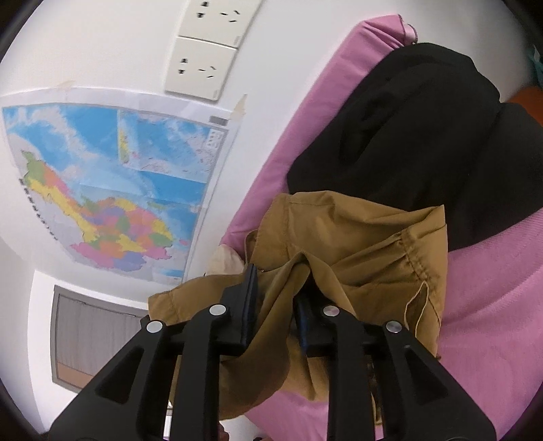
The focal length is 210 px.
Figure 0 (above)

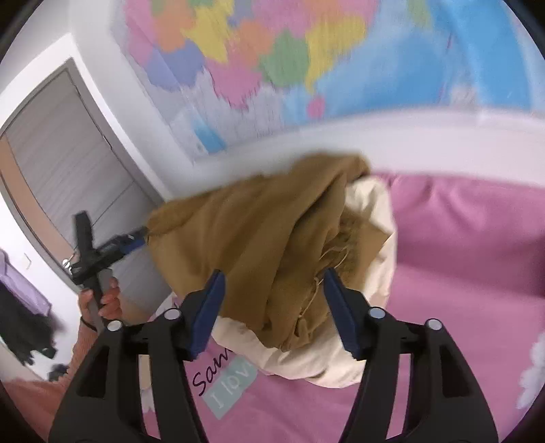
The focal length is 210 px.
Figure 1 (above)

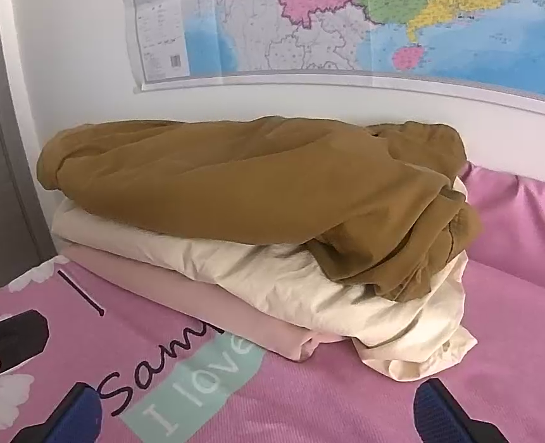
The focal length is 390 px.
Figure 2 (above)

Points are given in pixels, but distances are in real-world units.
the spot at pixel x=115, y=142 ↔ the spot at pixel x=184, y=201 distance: 189 millimetres
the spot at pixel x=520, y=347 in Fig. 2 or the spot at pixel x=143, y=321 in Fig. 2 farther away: the spot at pixel x=143, y=321 in Fig. 2
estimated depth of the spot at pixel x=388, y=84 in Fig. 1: 164 millimetres
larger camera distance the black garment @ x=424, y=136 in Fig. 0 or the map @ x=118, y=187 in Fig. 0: the map
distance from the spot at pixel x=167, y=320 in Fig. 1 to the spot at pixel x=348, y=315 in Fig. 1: 73 millimetres
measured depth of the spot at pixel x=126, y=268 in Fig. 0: 774 millimetres
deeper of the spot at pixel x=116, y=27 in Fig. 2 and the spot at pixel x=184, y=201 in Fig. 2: the spot at pixel x=116, y=27 in Fig. 2
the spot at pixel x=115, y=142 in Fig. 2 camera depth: 385 millimetres
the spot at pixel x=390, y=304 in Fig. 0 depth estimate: 128 millimetres
